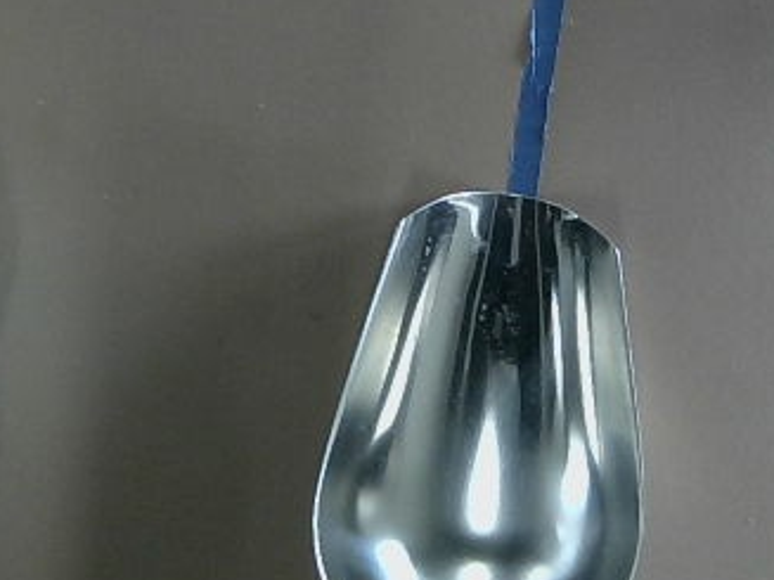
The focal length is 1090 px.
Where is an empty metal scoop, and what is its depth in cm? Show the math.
Position in the image: (484, 467)
Edges: (318, 487), (640, 487)
Span in pixels = 640 - 318 = 322 px
Real span ≈ 9.7 cm
Distance from the camera = focal length * real span / span in pixels = 1090 * 9.7 / 322 = 32.8 cm
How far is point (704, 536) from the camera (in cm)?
36.1
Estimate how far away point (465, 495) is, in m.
0.331
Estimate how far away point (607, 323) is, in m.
0.344
